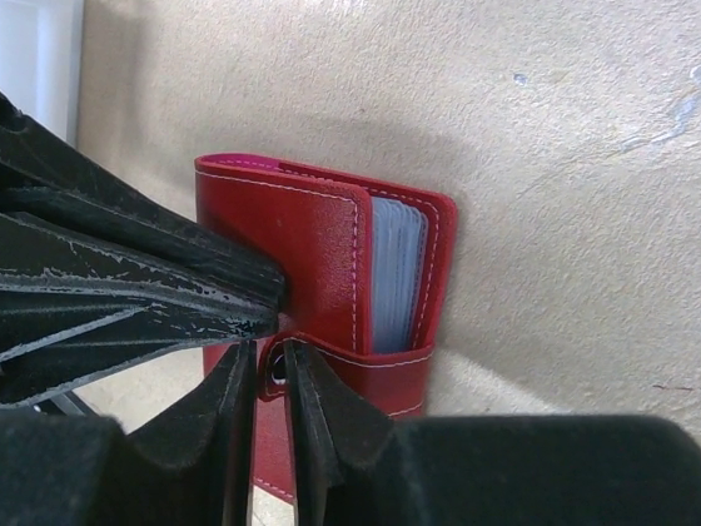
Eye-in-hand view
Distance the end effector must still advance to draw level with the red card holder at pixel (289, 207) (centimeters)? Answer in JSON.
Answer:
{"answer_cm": 2.6}
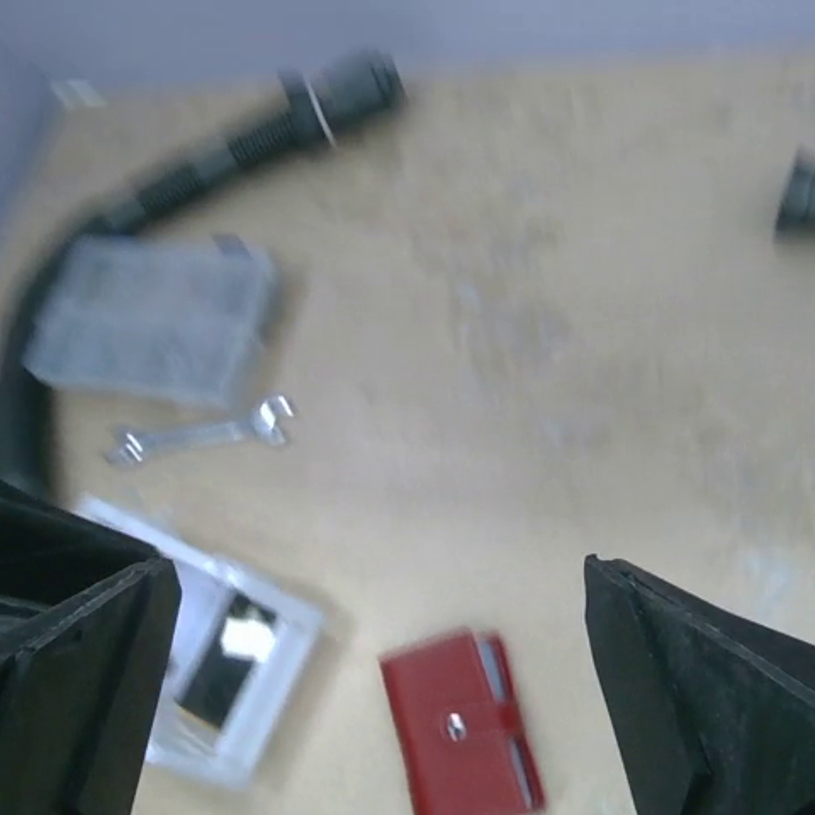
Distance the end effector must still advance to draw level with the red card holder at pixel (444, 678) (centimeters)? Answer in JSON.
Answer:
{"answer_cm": 14.7}
